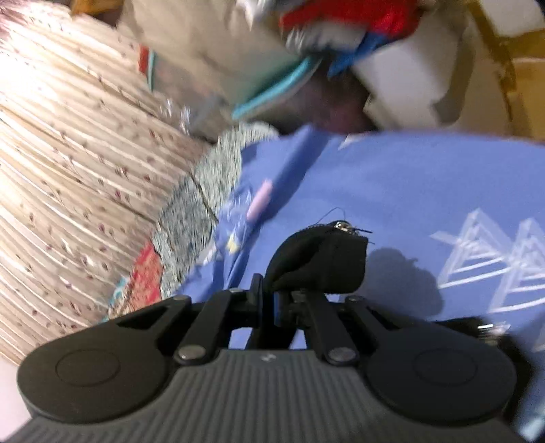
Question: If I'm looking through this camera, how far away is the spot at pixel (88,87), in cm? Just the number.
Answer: 99.5

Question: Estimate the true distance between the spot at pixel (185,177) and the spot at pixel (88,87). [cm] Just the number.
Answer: 86.3

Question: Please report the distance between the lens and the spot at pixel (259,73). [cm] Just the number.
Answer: 47.0

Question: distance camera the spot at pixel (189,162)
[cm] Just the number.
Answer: 137.2

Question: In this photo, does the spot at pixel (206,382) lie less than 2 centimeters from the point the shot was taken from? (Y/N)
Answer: N

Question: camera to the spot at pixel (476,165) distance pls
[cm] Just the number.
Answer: 21.2

